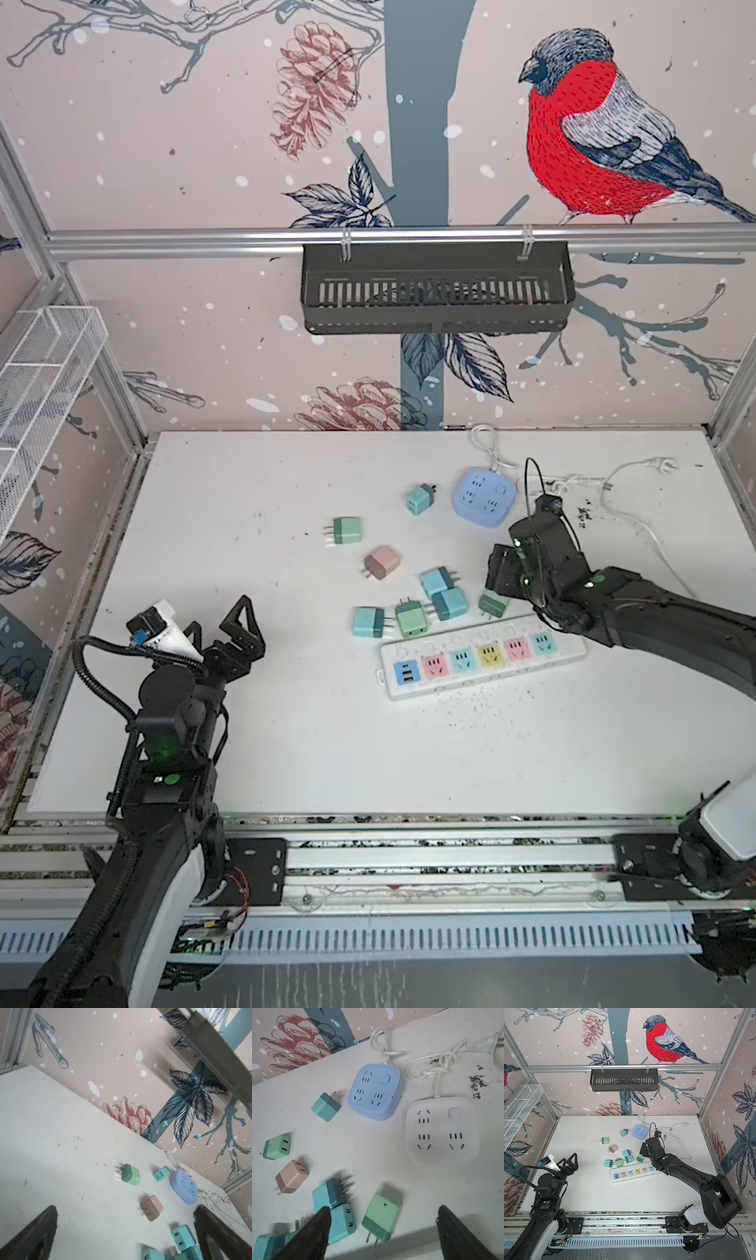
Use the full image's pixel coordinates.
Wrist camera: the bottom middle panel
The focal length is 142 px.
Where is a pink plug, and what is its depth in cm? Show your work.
Pixel: (291, 1176)
Edges: (282, 1169), (299, 1186)
Apparent size = √((299 − 282)² + (1186 − 1169)²) = 24 px
Actual size ≈ 4.4 cm
Distance from the camera = focal length × actual size / apparent size = 142 × 4.4 / 24 = 26.0 cm
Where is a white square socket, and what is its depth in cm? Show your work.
Pixel: (441, 1130)
Edges: (442, 1097), (442, 1166)
Apparent size = 1166 − 1097 = 69 px
Actual size ≈ 10.0 cm
Distance from the camera = focal length × actual size / apparent size = 142 × 10.0 / 69 = 20.6 cm
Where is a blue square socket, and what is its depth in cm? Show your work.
Pixel: (375, 1092)
Edges: (366, 1117), (386, 1065)
Apparent size = √((386 − 366)² + (1117 − 1065)²) = 56 px
Actual size ≈ 10.1 cm
Distance from the camera = focal length × actual size / apparent size = 142 × 10.1 / 56 = 25.6 cm
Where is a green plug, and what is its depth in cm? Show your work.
Pixel: (383, 1212)
Edges: (365, 1213), (395, 1226)
Apparent size = √((395 − 365)² + (1226 − 1213)²) = 33 px
Actual size ≈ 4.4 cm
Distance from the camera = focal length × actual size / apparent size = 142 × 4.4 / 33 = 18.9 cm
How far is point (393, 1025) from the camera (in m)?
0.39
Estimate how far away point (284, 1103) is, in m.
0.40
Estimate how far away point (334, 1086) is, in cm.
36.3
